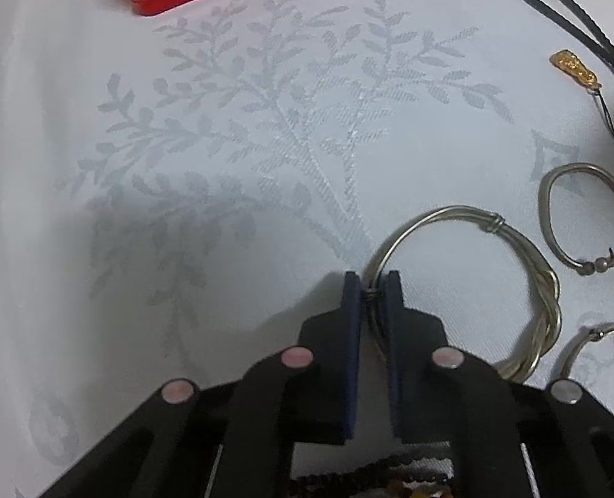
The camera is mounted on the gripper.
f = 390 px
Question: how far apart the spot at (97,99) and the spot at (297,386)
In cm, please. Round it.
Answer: 17cm

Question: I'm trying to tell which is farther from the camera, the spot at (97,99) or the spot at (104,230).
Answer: The spot at (97,99)

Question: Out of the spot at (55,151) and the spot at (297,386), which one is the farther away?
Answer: The spot at (55,151)

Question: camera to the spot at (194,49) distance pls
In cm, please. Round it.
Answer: 17cm

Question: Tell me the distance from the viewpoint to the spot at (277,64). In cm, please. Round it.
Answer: 16cm

